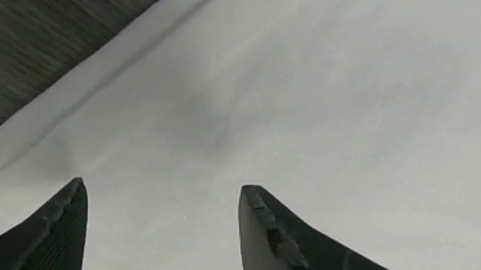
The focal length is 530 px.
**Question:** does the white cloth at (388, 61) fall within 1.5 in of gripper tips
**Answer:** No

